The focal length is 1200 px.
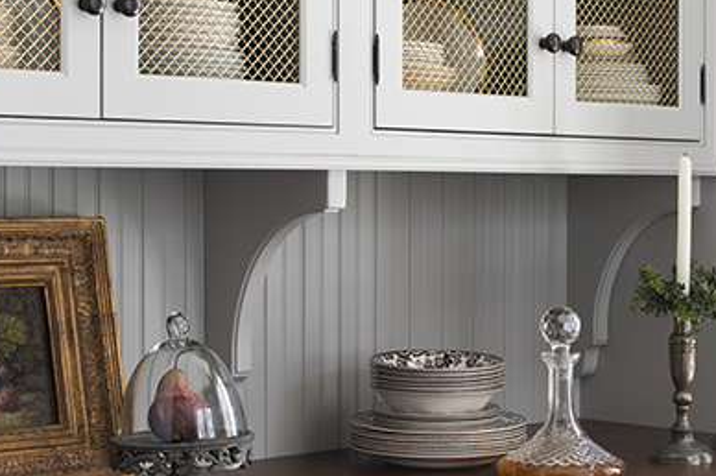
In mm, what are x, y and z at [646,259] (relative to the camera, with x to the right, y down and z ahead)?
(555, 40, 2269)

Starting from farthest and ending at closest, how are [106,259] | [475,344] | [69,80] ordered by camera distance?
[475,344] → [106,259] → [69,80]

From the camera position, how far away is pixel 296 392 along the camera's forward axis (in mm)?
1989

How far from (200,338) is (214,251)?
5.4 inches

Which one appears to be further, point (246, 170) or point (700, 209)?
point (700, 209)

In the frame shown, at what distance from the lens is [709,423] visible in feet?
7.07

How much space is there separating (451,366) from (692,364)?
394mm

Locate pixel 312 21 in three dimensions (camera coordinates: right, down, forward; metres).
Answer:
(-0.06, -0.29, 1.66)

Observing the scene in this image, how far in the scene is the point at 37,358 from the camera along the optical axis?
168cm

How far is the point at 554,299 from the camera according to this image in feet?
7.70

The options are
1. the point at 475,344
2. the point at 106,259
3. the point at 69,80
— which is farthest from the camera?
the point at 475,344

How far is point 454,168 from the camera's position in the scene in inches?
71.5

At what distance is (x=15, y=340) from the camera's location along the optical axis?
1.67m

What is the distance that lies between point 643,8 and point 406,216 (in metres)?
0.54

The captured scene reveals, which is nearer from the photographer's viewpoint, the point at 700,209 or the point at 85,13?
the point at 85,13

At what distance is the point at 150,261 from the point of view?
6.05ft

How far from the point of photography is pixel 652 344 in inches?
88.5

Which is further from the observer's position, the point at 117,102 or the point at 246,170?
the point at 246,170

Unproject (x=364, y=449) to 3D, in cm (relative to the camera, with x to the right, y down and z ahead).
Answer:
(1, 33, 186)

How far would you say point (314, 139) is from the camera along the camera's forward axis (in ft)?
5.45

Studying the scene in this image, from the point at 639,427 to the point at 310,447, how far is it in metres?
0.67

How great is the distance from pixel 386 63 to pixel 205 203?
0.38m

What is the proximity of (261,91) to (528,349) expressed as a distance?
0.91 meters
